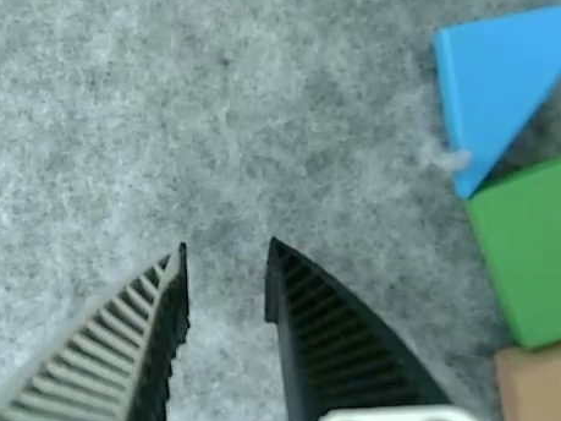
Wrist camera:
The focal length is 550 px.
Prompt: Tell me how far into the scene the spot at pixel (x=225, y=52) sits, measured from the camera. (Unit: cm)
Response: 11.9 centimeters or so.

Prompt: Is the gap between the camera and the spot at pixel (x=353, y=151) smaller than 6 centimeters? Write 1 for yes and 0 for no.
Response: 0

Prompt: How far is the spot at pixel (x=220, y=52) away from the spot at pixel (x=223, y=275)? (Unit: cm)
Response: The distance is about 5.1 centimeters.

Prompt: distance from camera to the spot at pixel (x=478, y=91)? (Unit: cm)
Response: Its depth is about 11.0 centimeters.

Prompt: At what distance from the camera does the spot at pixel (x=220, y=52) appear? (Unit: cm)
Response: Maybe 12.0 centimeters.

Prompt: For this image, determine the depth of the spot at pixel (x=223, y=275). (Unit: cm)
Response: The depth is 12.9 centimeters.

